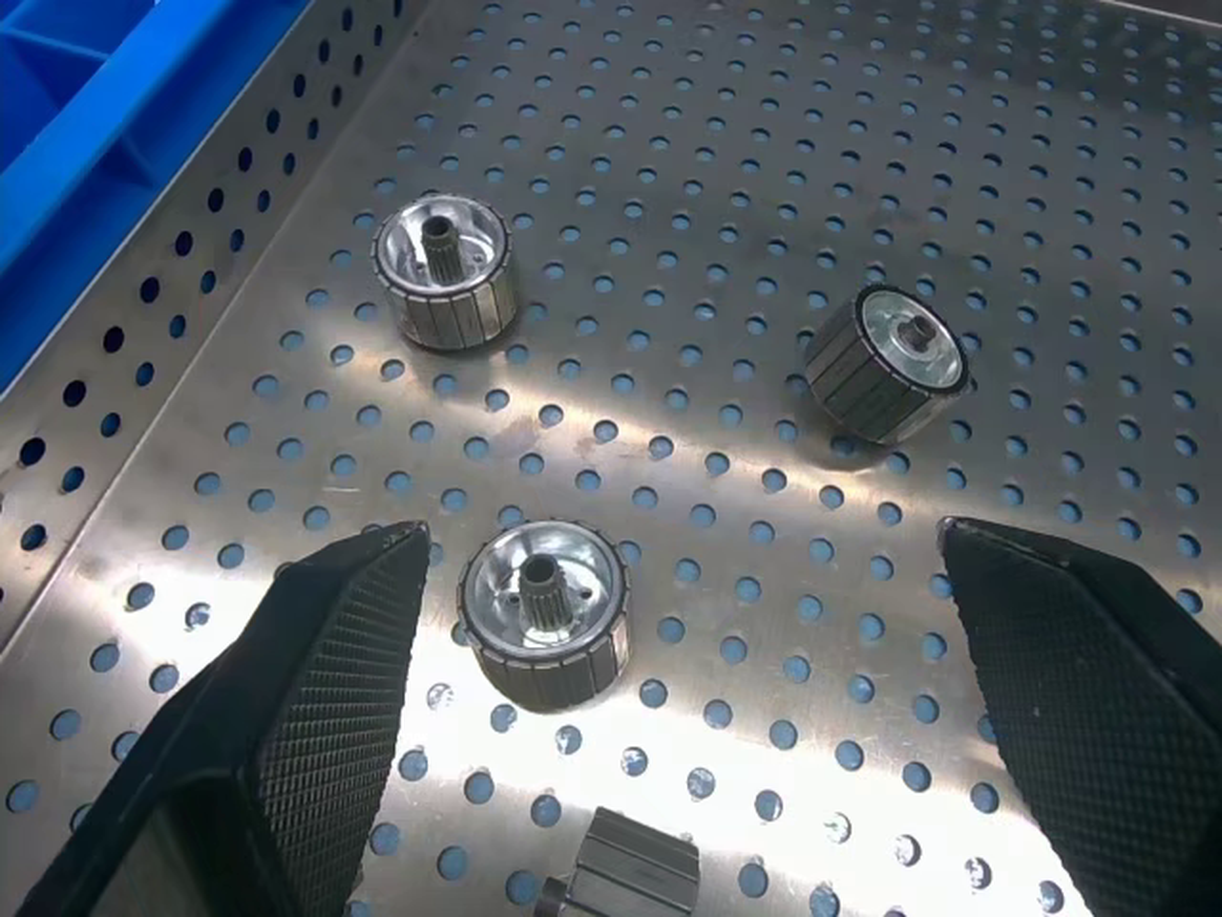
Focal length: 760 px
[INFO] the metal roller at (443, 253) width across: 0.035 m.
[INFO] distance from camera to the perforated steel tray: 0.258 m.
